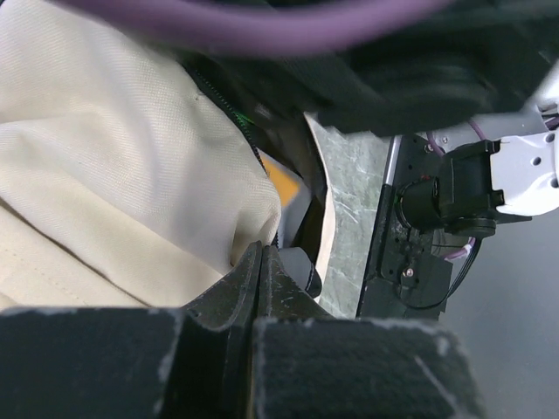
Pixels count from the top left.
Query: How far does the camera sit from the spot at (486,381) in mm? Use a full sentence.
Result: The spot at (486,381) is at a depth of 446mm.
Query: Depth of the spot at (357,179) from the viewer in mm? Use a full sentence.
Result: The spot at (357,179) is at a depth of 428mm.
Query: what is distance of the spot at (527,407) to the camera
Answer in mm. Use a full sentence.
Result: The z-distance from the camera to the spot at (527,407) is 462mm.
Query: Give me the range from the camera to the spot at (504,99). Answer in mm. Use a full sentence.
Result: The photo places the spot at (504,99) at a depth of 118mm.
